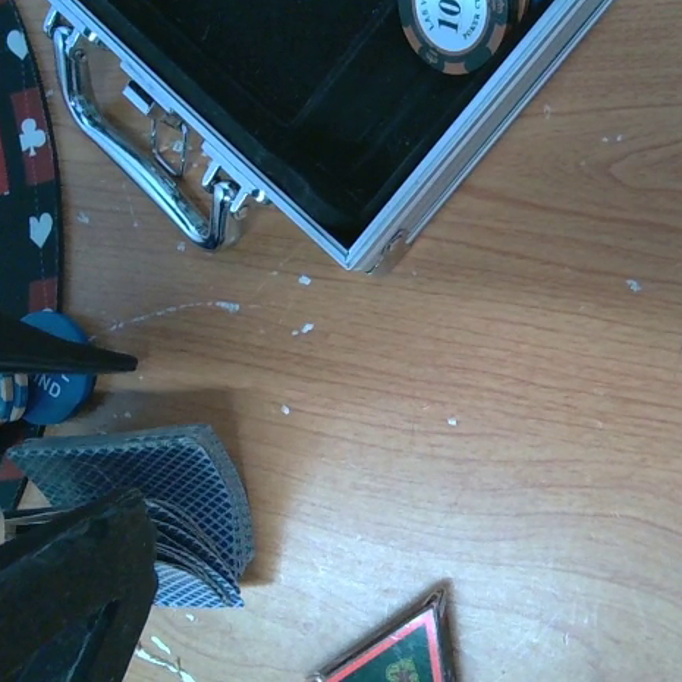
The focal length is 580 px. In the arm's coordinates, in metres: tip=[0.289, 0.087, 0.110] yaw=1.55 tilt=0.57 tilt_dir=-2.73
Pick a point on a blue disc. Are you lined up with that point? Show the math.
Blue disc: at (56, 395)
Where the gripper would land: (515, 432)
Error right in the picture ~ -0.189 m
Error up in the picture ~ 0.010 m
Picture right, in the arm's axes = (cos(yaw), sin(yaw)) = (cos(1.55), sin(1.55)) = (0.021, 1.000)
Picture up, in the arm's axes = (-sin(yaw), cos(yaw)) = (-1.000, 0.021)
Move = error right * picture right + error up * picture up = -0.189 * (0.021, 1.000) + 0.010 * (-1.000, 0.021) = (-0.014, -0.189) m
Goal = tip + move = (0.289, 0.087) + (-0.014, -0.189) = (0.275, -0.102) m
Length of the move = sqrt((-0.014)**2 + (-0.189)**2) = 0.190 m
Lined up (within 0.02 m)? 0.190 >= 0.02, so no
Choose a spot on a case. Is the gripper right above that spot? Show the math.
Case: at (314, 106)
Where the gripper would land: (515, 432)
Error right in the picture ~ -0.063 m
Error up in the picture ~ 0.111 m
Picture right, in the arm's axes = (cos(yaw), sin(yaw)) = (cos(1.55), sin(1.55)) = (0.021, 1.000)
Picture up, in the arm's axes = (-sin(yaw), cos(yaw)) = (-1.000, 0.021)
Move = error right * picture right + error up * picture up = -0.063 * (0.021, 1.000) + 0.111 * (-1.000, 0.021) = (-0.112, -0.061) m
Goal = tip + move = (0.289, 0.087) + (-0.112, -0.061) = (0.177, 0.026) m
Length of the move = sqrt((-0.112)**2 + (-0.061)**2) = 0.128 m
Lined up (within 0.02 m)? 0.128 >= 0.02, so no
